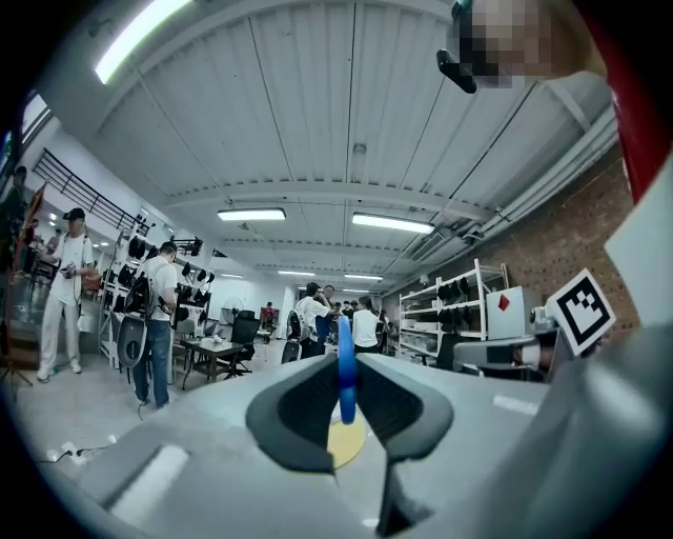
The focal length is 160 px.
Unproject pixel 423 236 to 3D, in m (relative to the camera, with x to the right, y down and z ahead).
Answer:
(1.620, -0.703, 2.837)

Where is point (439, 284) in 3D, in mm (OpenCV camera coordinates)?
(1753, 217, 2537)

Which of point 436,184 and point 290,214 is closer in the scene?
point 436,184

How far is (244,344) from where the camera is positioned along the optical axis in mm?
1954

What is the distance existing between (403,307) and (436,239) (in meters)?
2.453

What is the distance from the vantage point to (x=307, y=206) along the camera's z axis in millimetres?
2408

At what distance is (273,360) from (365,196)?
369.9cm

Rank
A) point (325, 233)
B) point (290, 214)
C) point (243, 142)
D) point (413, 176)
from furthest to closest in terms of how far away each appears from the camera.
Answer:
point (325, 233) → point (290, 214) → point (413, 176) → point (243, 142)

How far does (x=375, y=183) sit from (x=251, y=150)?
5.081ft

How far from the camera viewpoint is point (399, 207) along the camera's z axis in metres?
2.234

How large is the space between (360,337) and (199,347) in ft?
6.406

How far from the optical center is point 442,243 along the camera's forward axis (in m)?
2.629

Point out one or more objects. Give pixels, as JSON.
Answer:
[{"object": "blue handle", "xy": [345, 368]}]

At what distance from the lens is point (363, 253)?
358.5cm

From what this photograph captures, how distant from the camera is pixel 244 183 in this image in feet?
6.225

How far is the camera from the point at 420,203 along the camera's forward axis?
182.3 centimetres

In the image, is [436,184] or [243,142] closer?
[243,142]

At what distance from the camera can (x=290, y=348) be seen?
185.2 cm
